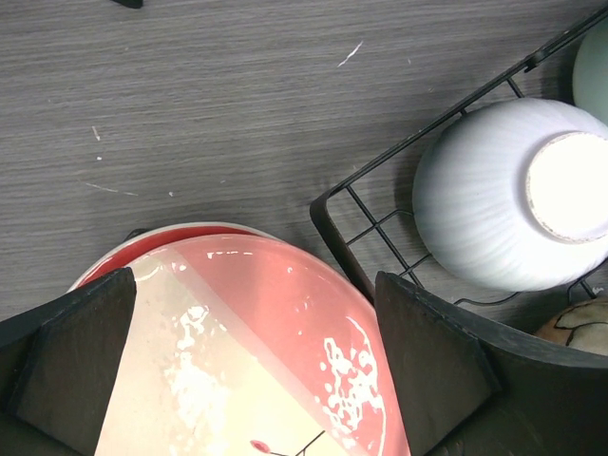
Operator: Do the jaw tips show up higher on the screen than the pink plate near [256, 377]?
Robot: yes
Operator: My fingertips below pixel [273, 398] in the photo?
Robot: no
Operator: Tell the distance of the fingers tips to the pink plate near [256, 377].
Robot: ~11.2 centimeters
